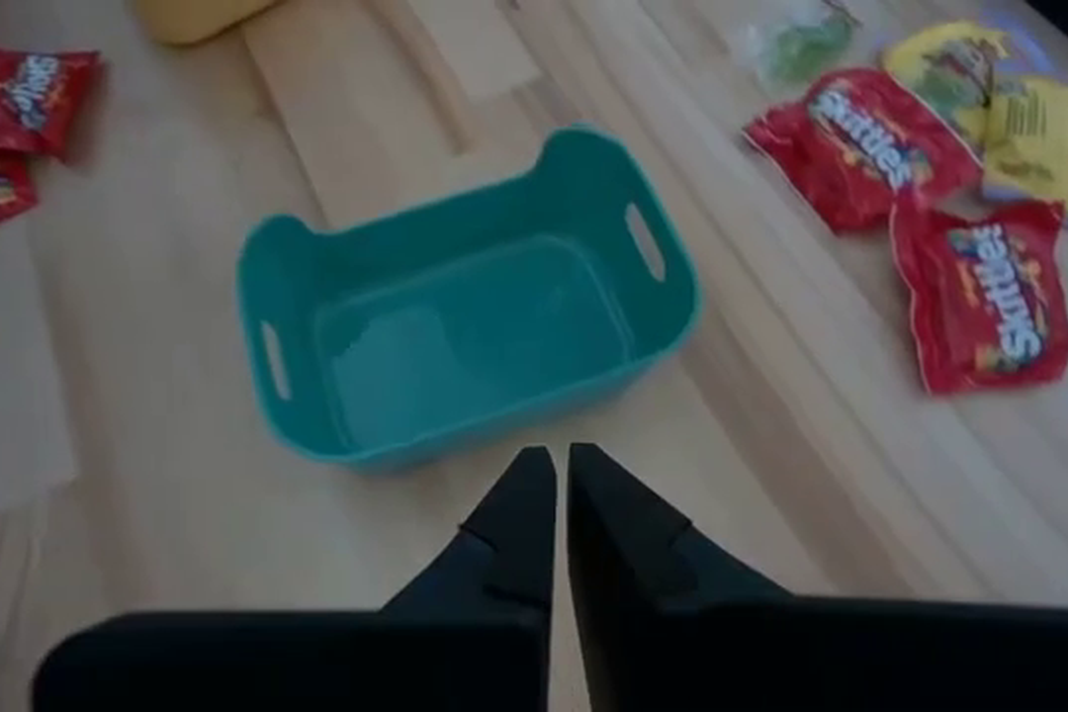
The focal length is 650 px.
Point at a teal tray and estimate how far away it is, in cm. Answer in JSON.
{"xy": [451, 319], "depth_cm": 28.3}
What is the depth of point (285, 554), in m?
0.252
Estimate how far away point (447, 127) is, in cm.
32.9
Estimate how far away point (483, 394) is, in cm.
26.9
